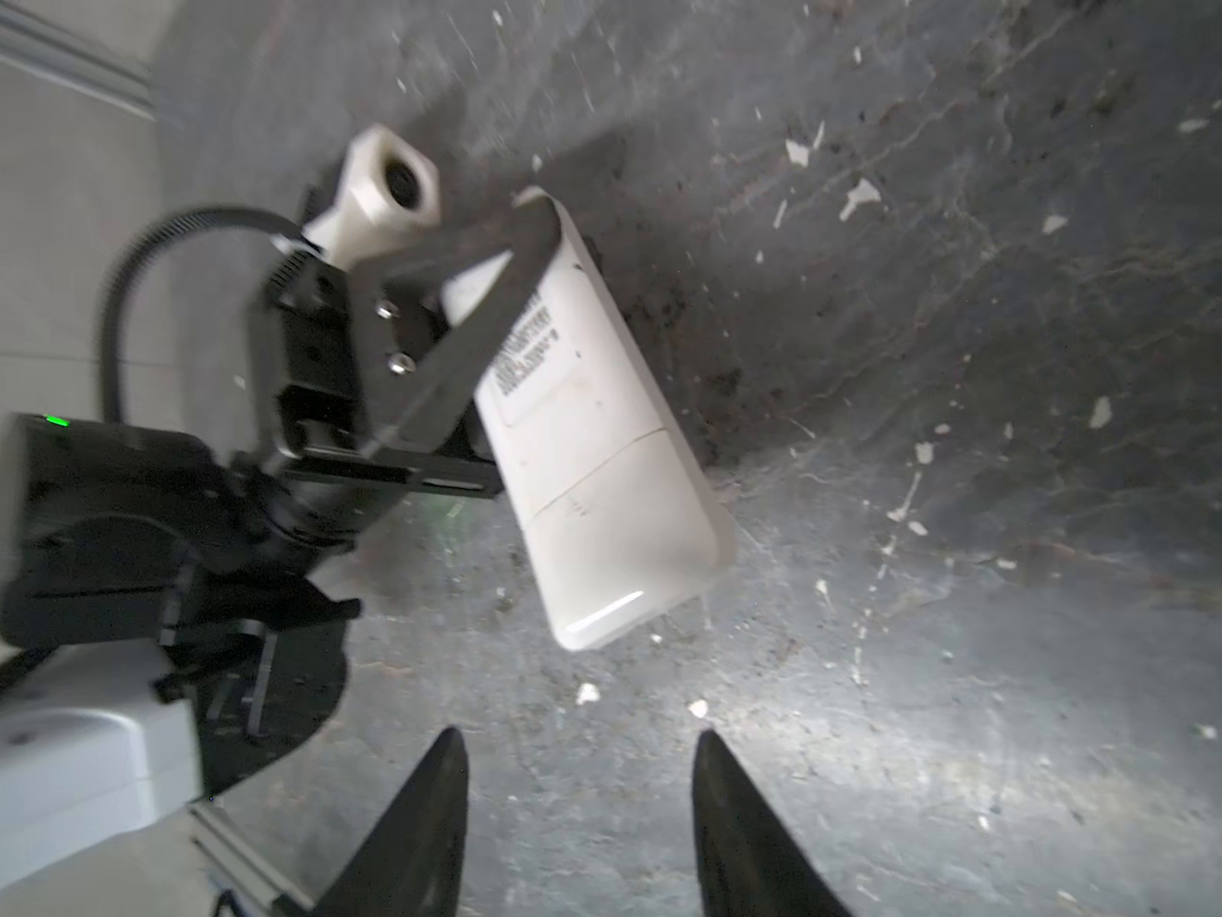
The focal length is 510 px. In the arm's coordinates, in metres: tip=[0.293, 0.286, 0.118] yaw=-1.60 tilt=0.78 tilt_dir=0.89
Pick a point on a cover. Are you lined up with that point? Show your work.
Cover: at (616, 539)
Going straight down, the gripper lands at: (762, 609)
Gap right in the picture: about -0.016 m
Gap up in the picture: about 0.031 m
Picture right, in the arm's axes = (cos(yaw), sin(yaw)) = (cos(-1.60), sin(-1.60)) = (-0.029, -1.000)
Picture up, in the arm's axes = (-sin(yaw), cos(yaw)) = (1.000, -0.029)
Move = gap right * picture right + gap up * picture up = -0.016 * (-0.029, -1.000) + 0.031 * (1.000, -0.029) = (0.031, 0.015) m
New position = tip + move = (0.293, 0.286) + (0.031, 0.015) = (0.324, 0.301) m
Length of the move = sqrt(0.031^2 + 0.015^2) = 0.034 m
Lined up (within 0.02 m)? 0.034 >= 0.02, so no
